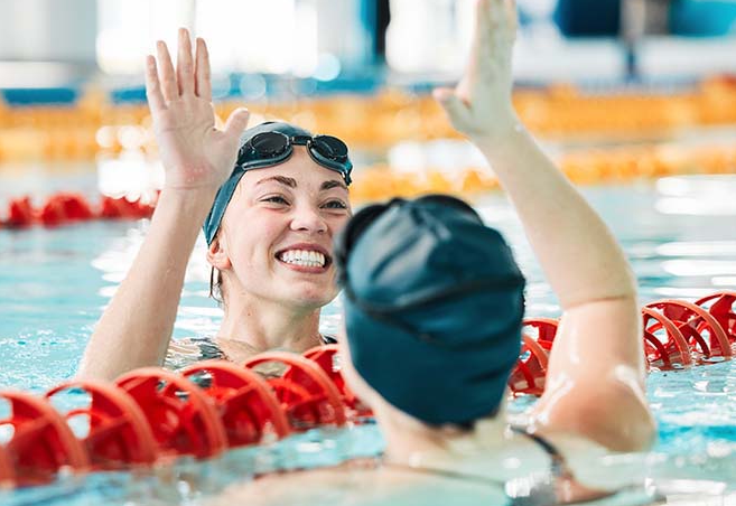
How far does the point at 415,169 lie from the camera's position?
39.4ft

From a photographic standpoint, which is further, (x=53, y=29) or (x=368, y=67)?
(x=368, y=67)

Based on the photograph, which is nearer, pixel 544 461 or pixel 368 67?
pixel 544 461

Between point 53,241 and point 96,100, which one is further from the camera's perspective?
point 96,100

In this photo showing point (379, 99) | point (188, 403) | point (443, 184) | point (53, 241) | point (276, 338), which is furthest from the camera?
point (379, 99)

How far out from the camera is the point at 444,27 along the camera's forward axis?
108ft

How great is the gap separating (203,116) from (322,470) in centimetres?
91

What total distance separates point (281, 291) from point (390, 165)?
922 cm

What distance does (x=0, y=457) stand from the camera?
2.37 meters

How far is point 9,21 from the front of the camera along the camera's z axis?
1635 centimetres

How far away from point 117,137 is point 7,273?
7.87 meters

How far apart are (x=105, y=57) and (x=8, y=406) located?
2650 cm

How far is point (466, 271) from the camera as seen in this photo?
77.4 inches

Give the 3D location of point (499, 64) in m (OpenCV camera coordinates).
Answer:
(0.21, -0.30, 2.12)

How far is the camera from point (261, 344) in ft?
11.6

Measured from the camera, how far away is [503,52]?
212cm

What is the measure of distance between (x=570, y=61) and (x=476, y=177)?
1700 centimetres

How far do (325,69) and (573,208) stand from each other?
26417mm

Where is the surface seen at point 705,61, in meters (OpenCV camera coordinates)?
(6.38, -3.64, 25.53)

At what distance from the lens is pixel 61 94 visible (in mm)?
15765

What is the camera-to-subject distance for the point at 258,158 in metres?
3.46

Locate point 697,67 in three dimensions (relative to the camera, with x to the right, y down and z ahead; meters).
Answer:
(6.21, -3.49, 25.42)

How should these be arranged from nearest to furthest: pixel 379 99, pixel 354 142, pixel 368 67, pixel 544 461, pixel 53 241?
pixel 544 461, pixel 53 241, pixel 354 142, pixel 379 99, pixel 368 67
